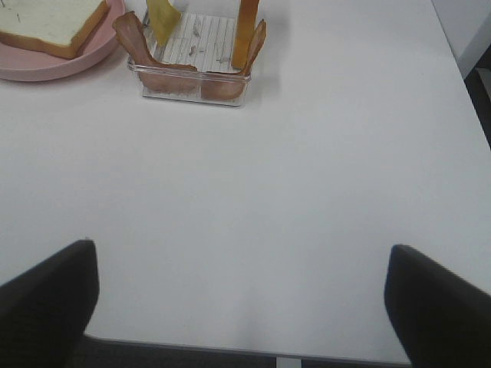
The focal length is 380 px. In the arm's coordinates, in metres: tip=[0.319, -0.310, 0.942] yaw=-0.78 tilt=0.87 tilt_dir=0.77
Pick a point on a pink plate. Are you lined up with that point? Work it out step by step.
Pink plate: pixel (21, 64)
Where the gripper would land, going straight down: (230, 337)
Error right in the picture ≈ -0.246 m
Error up in the picture ≈ 0.294 m
Picture right, in the arm's axes = (cos(yaw), sin(yaw)) = (cos(-0.78), sin(-0.78)) = (0.711, -0.703)
Picture up, in the arm's axes = (-sin(yaw), cos(yaw)) = (0.703, 0.711)
Move = error right * picture right + error up * picture up = -0.246 * (0.711, -0.703) + 0.294 * (0.703, 0.711) = (0.032, 0.382) m
Target = tip + move = (0.319, -0.310) + (0.032, 0.382) = (0.351, 0.072) m
Distance to move = sqrt(0.032^2 + 0.382^2) = 0.383 m
Lined up (within 0.02 m)? 0.383 >= 0.02, so no
